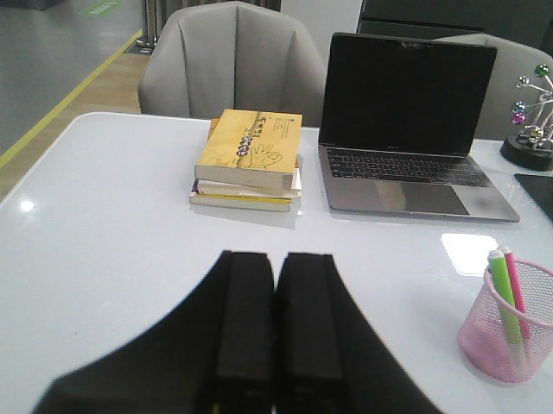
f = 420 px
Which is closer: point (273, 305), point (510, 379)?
Point (273, 305).
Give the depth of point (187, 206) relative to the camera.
~63.6 centimeters.
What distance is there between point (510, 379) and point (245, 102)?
~89.9 centimeters.
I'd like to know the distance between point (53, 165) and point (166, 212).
~22.6 centimeters.
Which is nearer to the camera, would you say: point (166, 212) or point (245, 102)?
Point (166, 212).
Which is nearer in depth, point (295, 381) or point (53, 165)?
Point (295, 381).
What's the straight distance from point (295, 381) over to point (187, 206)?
~58.1 centimeters.
